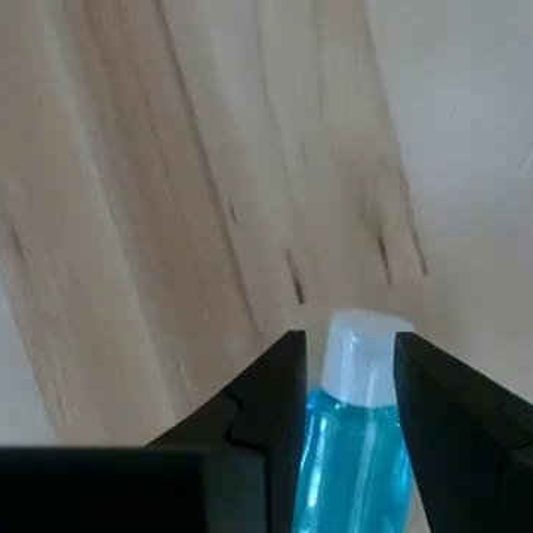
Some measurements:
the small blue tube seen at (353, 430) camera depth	13.9 cm
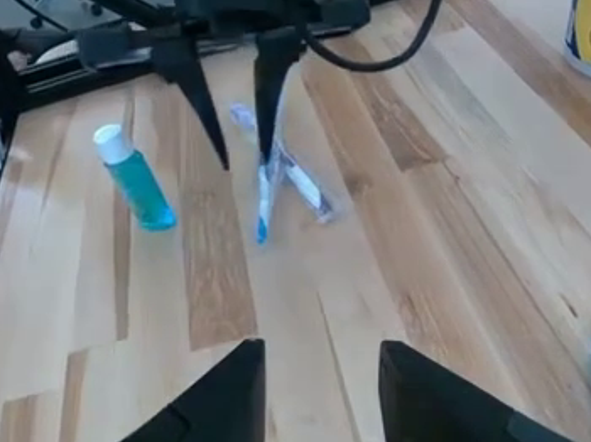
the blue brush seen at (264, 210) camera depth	41.4 cm
